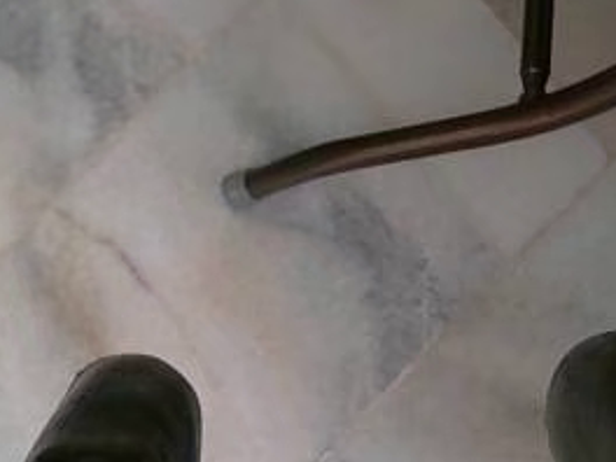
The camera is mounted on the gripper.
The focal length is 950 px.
- distance camera to the point at (x=400, y=145): 597 mm
- camera-to-point at (x=159, y=166) distance: 719 mm
- the point at (x=285, y=400) distance to camera: 659 mm
- the point at (x=218, y=283) depth value: 688 mm
- lens-to-point at (x=425, y=220) distance: 699 mm
